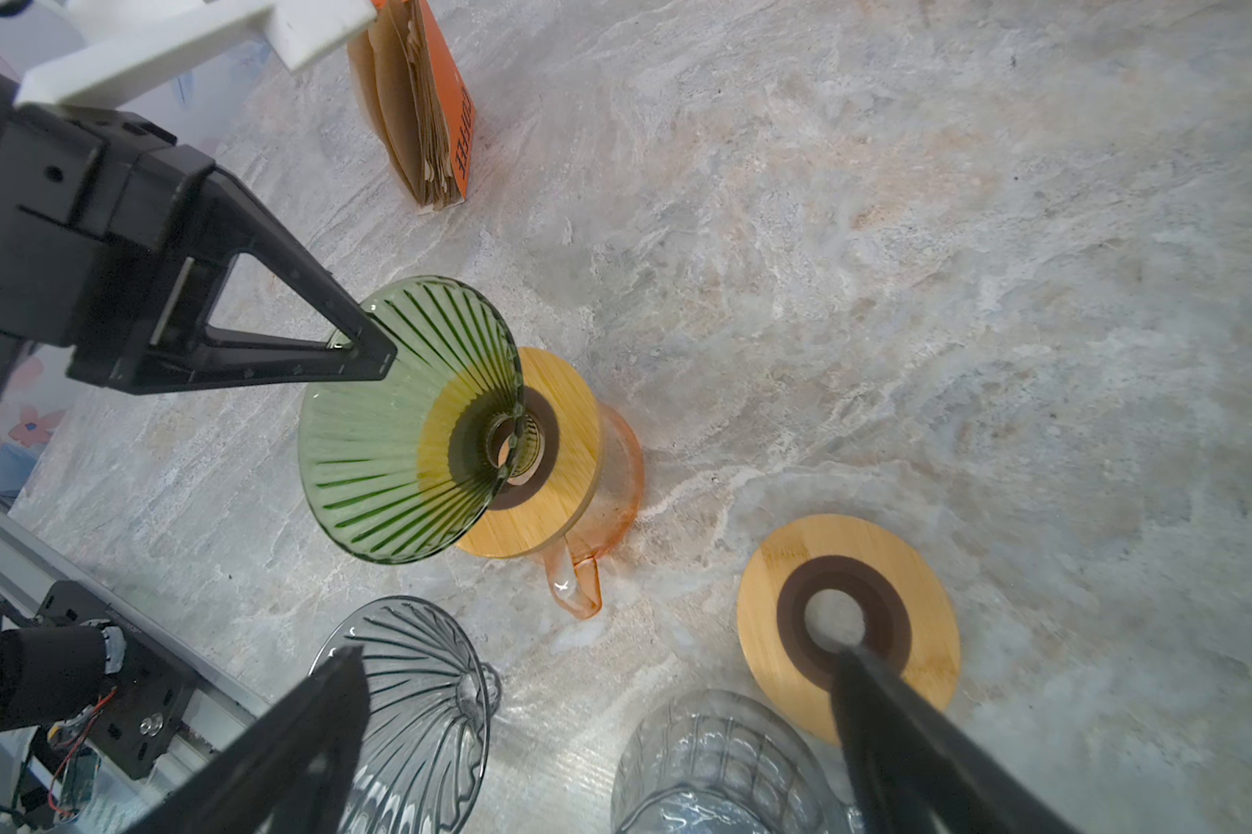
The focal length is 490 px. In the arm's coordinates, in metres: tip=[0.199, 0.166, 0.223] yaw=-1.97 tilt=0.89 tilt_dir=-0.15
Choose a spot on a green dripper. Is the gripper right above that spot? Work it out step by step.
Green dripper: at (369, 457)
Spot straight below the gripper: (707, 630)
Error right in the picture: about -0.114 m
Error up in the picture: about 0.064 m
Picture right, in the arm's axes = (cos(yaw), sin(yaw)) = (cos(-1.97), sin(-1.97)) = (-0.389, -0.921)
Picture up, in the arm's axes = (-sin(yaw), cos(yaw)) = (0.921, -0.389)
Move = error right * picture right + error up * picture up = -0.114 * (-0.389, -0.921) + 0.064 * (0.921, -0.389) = (0.103, 0.080) m
Goal = tip + move = (0.199, 0.166) + (0.103, 0.080) = (0.302, 0.246) m
Distance to move = sqrt(0.103^2 + 0.080^2) = 0.130 m
Lined up (within 0.02 m)? 0.130 >= 0.02, so no
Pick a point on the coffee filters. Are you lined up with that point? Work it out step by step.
Coffee filters: at (400, 99)
Spot straight below the gripper: (707, 630)
Error right in the picture: about -0.206 m
Error up in the picture: about 0.371 m
Picture right, in the arm's axes = (cos(yaw), sin(yaw)) = (cos(-1.97), sin(-1.97)) = (-0.389, -0.921)
Picture up, in the arm's axes = (-sin(yaw), cos(yaw)) = (0.921, -0.389)
Move = error right * picture right + error up * picture up = -0.206 * (-0.389, -0.921) + 0.371 * (0.921, -0.389) = (0.422, 0.045) m
Goal = tip + move = (0.199, 0.166) + (0.422, 0.045) = (0.621, 0.211) m
Distance to move = sqrt(0.422^2 + 0.045^2) = 0.424 m
Lined up (within 0.02 m)? 0.424 >= 0.02, so no
